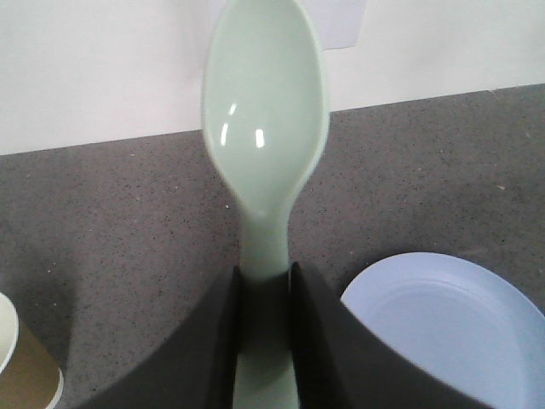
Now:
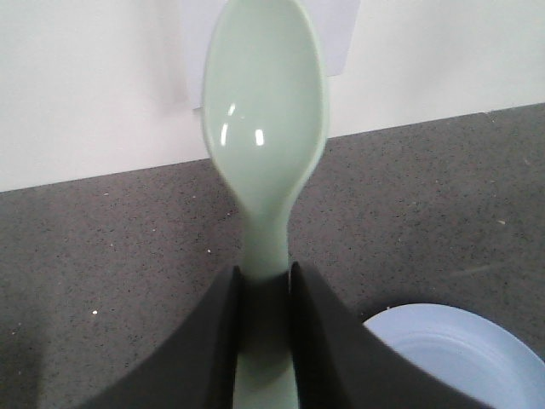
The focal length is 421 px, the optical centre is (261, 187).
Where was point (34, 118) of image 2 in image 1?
[70, 78]
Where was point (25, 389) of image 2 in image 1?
[60, 318]
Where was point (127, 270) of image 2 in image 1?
[152, 220]
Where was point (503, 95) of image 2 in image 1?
[508, 74]
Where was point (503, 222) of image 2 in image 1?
[503, 188]
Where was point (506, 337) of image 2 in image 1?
[500, 284]
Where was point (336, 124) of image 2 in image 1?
[347, 97]
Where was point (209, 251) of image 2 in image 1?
[227, 207]
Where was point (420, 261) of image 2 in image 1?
[423, 219]
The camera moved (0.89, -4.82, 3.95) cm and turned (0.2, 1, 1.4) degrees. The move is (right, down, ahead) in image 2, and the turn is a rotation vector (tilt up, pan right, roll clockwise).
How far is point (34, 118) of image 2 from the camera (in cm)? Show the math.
Match in image 1: (70, 78)
Lens distortion: small
Without the rotation = (70, 78) rotated by (-0.2, -1, -1.4) degrees = (59, 84)
Shift in y = 84 - 118 = -34 px
Pixels from centre = 84 - 187 = -103 px
Depth = (focal length · move down - pixels from centre · move ahead) / shift = (421 · (-4.82) - (-103) · 3.95) / (-34) = (-2029.22 - (-406.85)) / (-34) = -1622.37 / (-34) = 47.7 cm
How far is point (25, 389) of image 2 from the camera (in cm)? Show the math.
Match in image 1: (60, 318)
Lens distortion: small
Without the rotation = (60, 318) rotated by (-0.2, -1, -1.4) degrees = (54, 326)
Shift in y = 326 - 389 = -63 px
Pixels from centre = 326 - 187 = 139 px
Depth = (focal length · move down - pixels from centre · move ahead) / shift = (421 · (-4.82) - 139 · 3.95) / (-63) = (-2029.22 - 549.05) / (-63) = -2578.27 / (-63) = 40.9 cm
